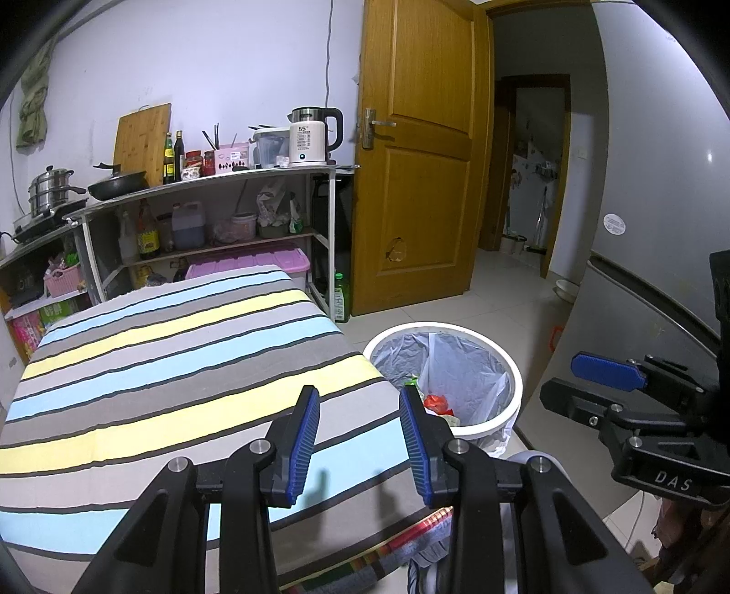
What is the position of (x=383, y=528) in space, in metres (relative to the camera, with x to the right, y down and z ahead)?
(0.015, 0.151, 0.161)

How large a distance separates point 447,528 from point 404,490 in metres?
0.05

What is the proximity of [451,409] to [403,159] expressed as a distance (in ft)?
3.53

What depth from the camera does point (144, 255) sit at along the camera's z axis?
1.00 m

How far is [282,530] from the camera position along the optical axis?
15.6cm

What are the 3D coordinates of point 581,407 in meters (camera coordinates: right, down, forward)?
(0.109, 0.044, 0.103)

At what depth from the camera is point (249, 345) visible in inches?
13.49

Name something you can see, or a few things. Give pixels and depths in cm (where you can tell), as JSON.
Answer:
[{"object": "red wrapper", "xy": [434, 403]}, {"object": "wooden door", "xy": [415, 183], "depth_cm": 119.5}, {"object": "white round bin", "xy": [475, 338], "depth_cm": 46.3}, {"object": "striped table", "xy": [183, 357], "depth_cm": 31.3}]

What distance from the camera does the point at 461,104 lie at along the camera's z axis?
3.474 ft

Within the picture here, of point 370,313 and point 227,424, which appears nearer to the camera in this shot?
point 227,424

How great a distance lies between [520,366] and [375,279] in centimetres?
81.2

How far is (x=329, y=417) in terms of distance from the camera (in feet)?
0.84

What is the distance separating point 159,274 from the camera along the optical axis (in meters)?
1.12

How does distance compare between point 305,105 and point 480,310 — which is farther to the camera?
point 480,310

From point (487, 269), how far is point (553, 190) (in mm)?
2011

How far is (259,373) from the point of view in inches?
11.92

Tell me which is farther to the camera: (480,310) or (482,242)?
(482,242)

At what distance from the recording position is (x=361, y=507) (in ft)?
0.58
